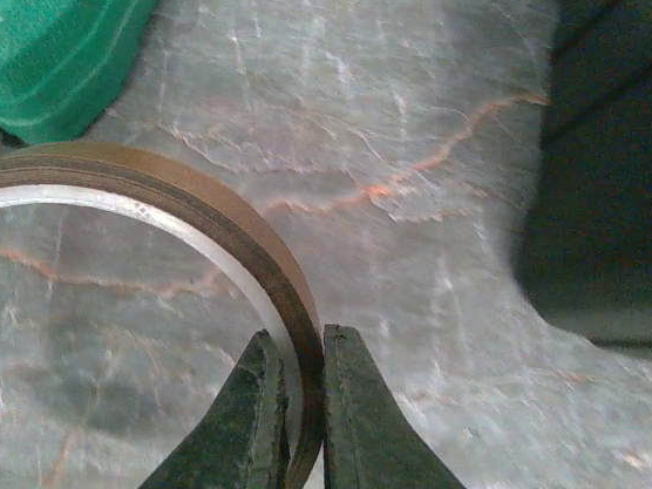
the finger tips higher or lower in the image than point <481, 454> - Higher
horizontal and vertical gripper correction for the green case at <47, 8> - Left 3 inches, up 3 inches
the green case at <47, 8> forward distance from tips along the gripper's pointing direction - 2 inches
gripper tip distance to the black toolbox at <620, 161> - 4 inches
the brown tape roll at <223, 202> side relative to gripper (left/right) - Left
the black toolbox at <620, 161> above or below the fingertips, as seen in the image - Above
